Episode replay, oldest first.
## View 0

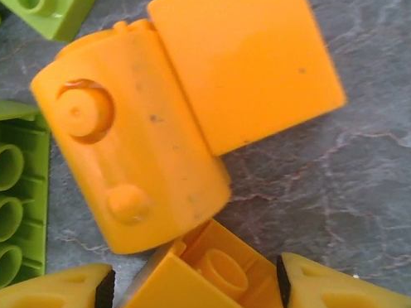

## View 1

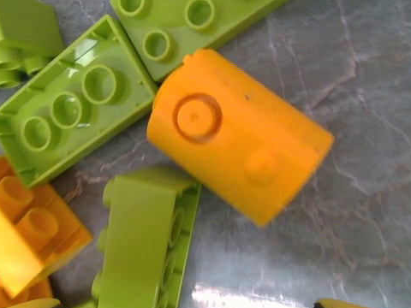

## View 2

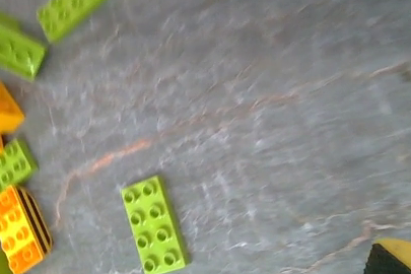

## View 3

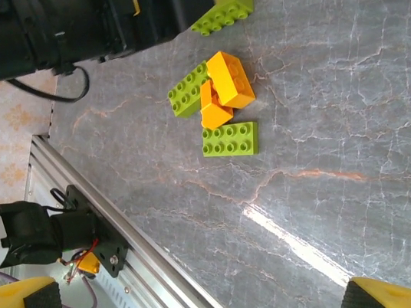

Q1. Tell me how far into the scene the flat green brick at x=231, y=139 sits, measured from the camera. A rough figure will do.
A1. 12 in

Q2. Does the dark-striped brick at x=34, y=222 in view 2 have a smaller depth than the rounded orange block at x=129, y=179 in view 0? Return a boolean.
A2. False

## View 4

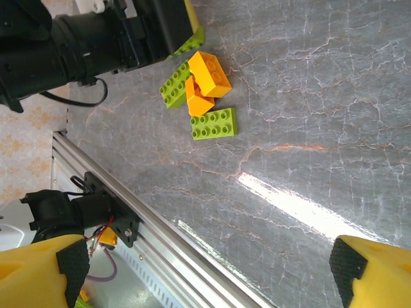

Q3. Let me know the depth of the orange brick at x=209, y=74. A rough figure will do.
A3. 11 in

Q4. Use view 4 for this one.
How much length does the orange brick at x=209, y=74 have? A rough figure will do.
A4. 2 in

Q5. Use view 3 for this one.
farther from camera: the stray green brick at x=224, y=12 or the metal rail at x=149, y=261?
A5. The metal rail

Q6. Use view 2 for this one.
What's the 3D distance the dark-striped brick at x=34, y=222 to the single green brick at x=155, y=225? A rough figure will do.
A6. 4 in

